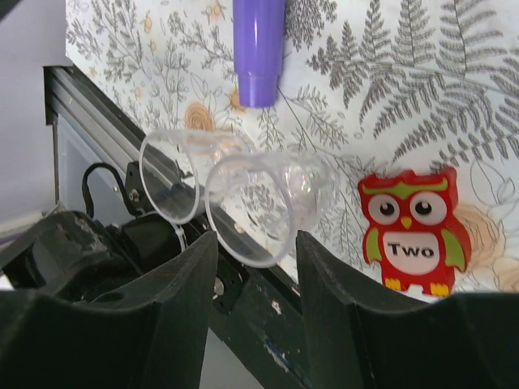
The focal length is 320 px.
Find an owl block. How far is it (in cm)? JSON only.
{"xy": [418, 242], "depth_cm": 17.2}
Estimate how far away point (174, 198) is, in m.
0.231
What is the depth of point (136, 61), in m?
0.317
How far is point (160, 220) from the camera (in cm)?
32.9
